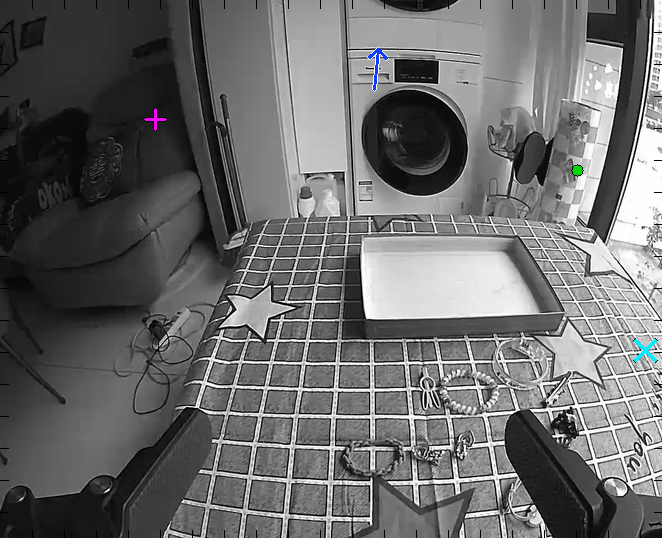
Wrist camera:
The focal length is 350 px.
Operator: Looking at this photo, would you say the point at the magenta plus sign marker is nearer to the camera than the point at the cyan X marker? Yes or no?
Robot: No.
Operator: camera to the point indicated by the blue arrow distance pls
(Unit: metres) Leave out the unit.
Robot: 1.285
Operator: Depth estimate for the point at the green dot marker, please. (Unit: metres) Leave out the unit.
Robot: 1.029
